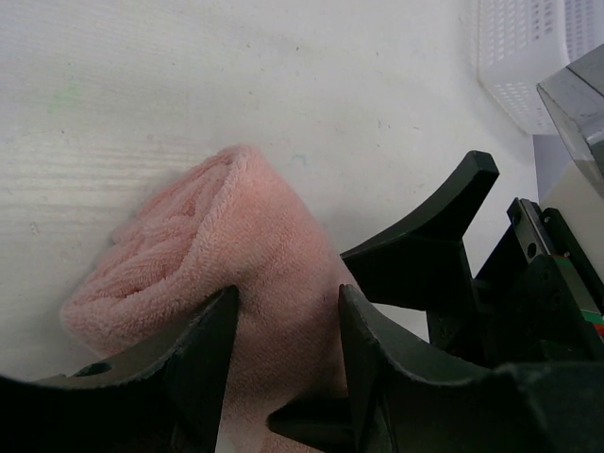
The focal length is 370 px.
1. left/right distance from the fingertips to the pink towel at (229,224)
left by 2.0 cm
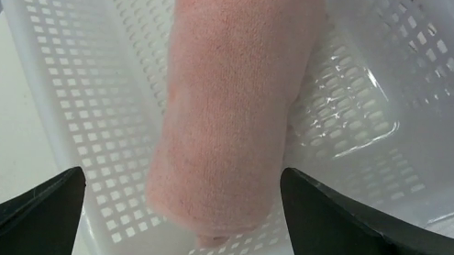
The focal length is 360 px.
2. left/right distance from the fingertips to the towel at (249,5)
right by 3.8 cm
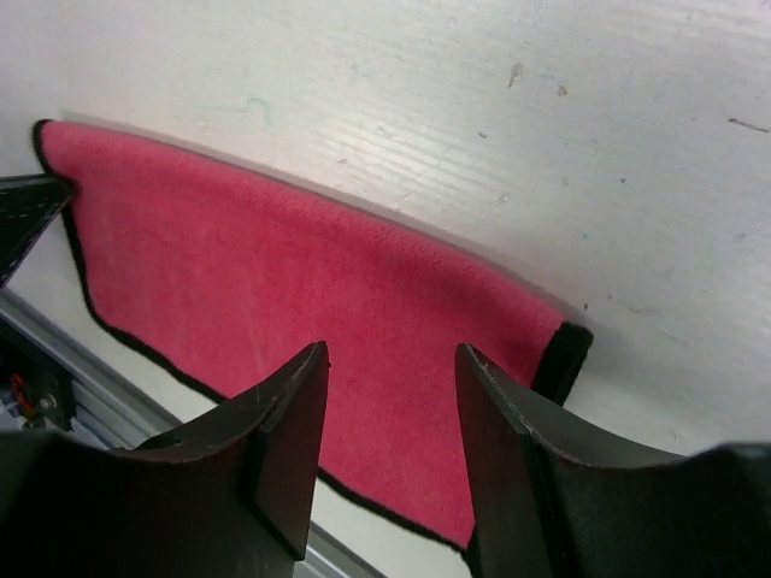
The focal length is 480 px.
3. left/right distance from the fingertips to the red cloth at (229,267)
left by 7.9 cm
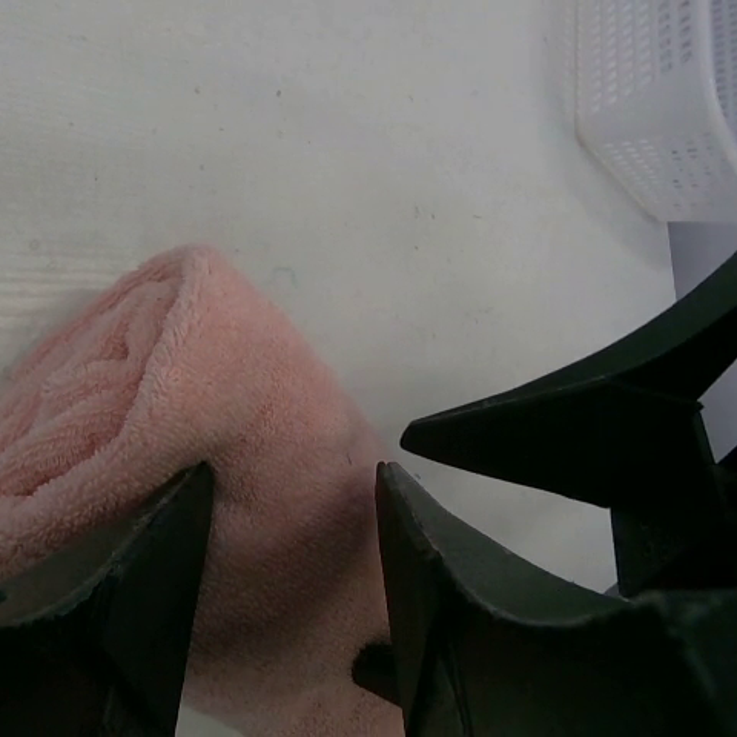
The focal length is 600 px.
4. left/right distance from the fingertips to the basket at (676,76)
right by 25.6 cm
